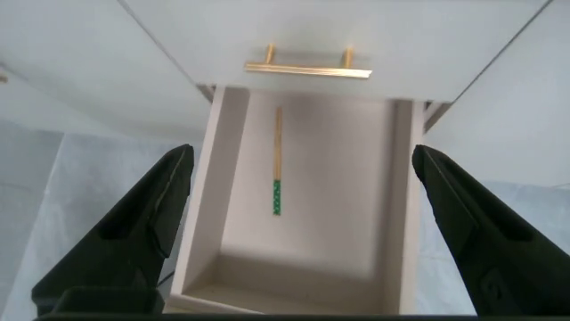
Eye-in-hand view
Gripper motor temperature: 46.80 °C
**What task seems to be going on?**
Possibly putting away or fetching a thin stick.

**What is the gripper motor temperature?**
The gripper motor temperature is 46.80 °C.

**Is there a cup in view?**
No, there isn't.

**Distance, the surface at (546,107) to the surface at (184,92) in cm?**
Estimated: 54.8 cm.

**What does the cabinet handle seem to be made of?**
It seems to be made of gold-coloured metal.

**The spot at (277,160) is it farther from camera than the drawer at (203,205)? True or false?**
True

